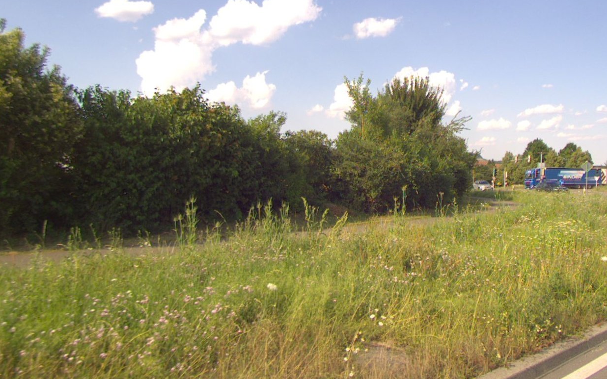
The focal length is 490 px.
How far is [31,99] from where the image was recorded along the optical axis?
9109 mm

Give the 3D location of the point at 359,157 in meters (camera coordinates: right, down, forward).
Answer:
(1.99, -1.07, 17.00)

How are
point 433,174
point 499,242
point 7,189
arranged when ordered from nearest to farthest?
point 499,242
point 7,189
point 433,174

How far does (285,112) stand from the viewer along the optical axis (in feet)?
50.4

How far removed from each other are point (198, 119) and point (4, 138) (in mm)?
4111

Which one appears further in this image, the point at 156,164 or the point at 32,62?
the point at 156,164

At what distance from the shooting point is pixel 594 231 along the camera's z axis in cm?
949

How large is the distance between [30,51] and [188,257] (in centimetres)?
636

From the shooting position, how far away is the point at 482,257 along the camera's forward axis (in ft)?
22.0

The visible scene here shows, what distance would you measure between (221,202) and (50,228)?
415 centimetres

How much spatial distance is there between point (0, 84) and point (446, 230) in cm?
828

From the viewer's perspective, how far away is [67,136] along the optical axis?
9375mm

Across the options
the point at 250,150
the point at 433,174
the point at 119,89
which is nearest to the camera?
the point at 119,89

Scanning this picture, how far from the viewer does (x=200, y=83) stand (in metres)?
13.2

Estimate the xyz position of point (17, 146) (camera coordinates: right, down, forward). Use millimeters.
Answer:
(-5079, -741, 9072)

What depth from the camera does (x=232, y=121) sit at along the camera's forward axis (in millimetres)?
12851

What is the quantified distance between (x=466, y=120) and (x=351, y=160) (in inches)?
442

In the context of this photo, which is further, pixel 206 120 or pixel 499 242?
pixel 206 120

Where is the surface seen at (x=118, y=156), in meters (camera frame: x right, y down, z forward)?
(-3.75, -0.65, 10.20)

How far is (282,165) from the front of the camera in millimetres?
13878

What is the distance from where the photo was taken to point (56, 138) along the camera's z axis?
29.9ft

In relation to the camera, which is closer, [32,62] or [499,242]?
[499,242]

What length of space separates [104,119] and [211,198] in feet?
11.3
